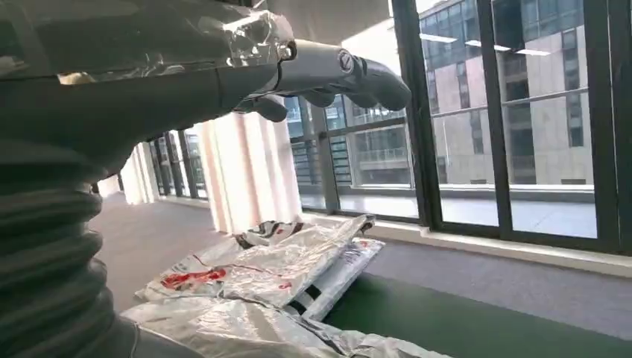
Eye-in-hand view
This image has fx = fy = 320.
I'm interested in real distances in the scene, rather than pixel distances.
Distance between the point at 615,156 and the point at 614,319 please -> 0.98 m
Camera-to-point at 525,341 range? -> 0.39 m
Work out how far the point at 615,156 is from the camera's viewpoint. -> 1.85 m
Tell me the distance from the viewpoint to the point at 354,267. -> 0.60 m
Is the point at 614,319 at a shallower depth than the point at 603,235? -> yes
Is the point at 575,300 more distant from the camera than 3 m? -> no
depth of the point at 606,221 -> 1.90 m
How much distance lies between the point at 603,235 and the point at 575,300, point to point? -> 0.61 m
